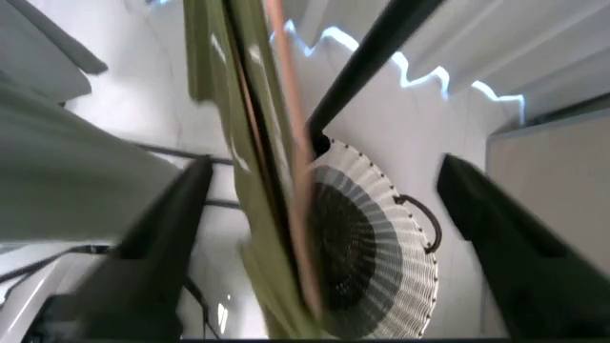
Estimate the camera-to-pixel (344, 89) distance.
approx. 248 millimetres
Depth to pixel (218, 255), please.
approx. 1038 millimetres
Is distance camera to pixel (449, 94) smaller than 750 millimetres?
no
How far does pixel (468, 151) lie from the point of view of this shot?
approx. 1291 millimetres
